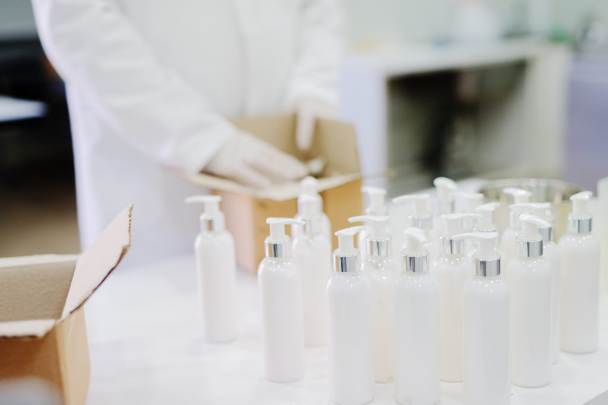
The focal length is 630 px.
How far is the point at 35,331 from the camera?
57 centimetres

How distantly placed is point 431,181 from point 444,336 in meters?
2.75

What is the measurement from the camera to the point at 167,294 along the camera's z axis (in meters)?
1.05

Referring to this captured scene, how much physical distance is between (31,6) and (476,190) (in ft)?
12.0

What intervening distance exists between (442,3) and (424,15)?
15 centimetres

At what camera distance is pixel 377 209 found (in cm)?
85

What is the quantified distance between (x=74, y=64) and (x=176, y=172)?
0.92 feet

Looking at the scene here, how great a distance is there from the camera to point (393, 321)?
2.26 ft

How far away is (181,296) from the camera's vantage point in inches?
41.1

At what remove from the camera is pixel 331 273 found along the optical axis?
671mm

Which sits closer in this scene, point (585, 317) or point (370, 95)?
point (585, 317)

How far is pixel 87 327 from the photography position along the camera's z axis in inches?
36.6

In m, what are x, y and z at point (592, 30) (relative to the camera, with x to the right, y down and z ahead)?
(1.67, -1.00, 3.63)

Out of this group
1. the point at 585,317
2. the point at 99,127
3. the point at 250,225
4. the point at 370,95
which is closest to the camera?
the point at 585,317

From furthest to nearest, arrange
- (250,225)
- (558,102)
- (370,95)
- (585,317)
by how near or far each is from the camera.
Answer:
1. (558,102)
2. (370,95)
3. (250,225)
4. (585,317)

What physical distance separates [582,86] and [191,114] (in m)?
2.39

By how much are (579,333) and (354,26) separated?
9.94 ft

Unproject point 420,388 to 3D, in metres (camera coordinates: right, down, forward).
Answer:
(0.12, 0.20, 0.66)

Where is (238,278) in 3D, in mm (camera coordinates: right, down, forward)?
(-115, 135, 1114)

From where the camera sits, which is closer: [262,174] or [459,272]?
[459,272]

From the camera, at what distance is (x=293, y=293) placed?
2.37ft

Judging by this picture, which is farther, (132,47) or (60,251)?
(60,251)

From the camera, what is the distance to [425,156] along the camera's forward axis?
3.38 meters
